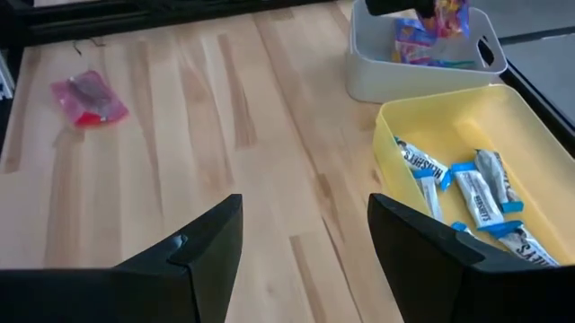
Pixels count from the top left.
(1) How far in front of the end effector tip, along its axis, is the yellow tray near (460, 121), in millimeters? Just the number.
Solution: 306
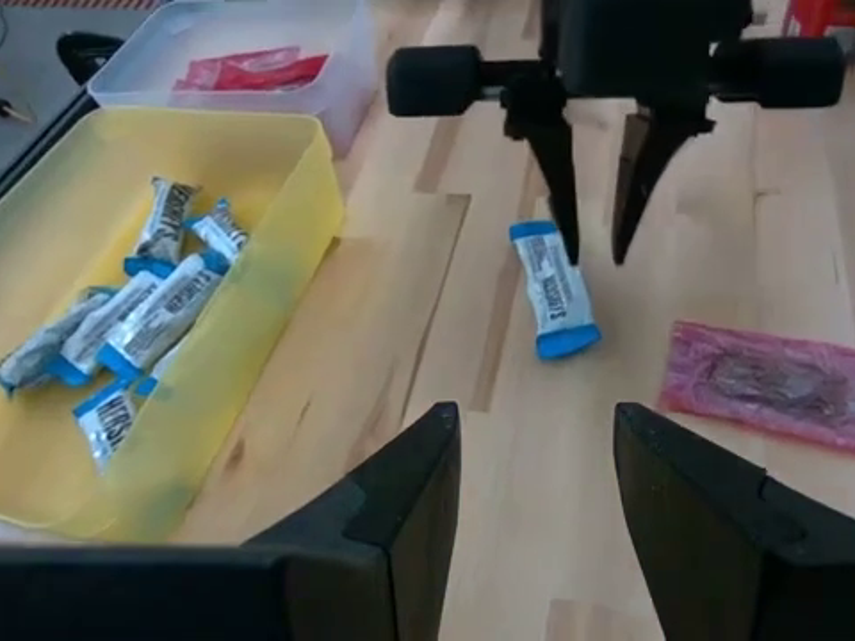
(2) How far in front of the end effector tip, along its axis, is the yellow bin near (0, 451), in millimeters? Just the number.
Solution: 179
